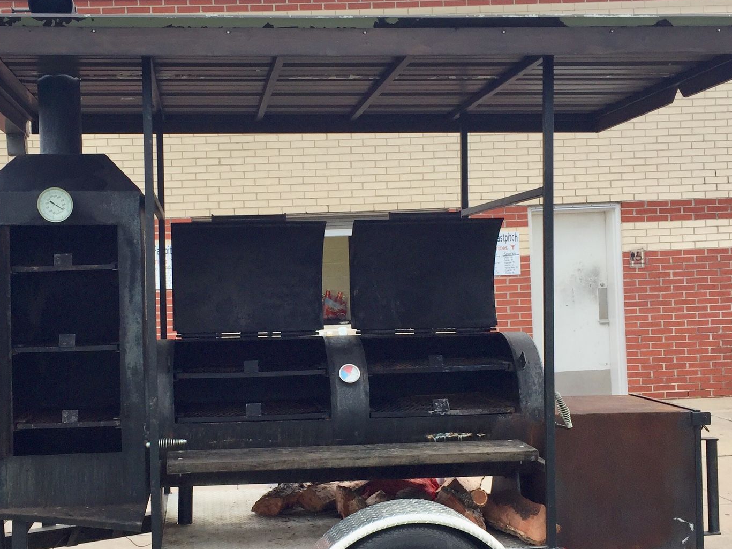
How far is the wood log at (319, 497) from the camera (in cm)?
444.5
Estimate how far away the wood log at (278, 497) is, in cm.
447.7
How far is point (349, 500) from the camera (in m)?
4.262
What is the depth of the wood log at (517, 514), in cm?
392.8
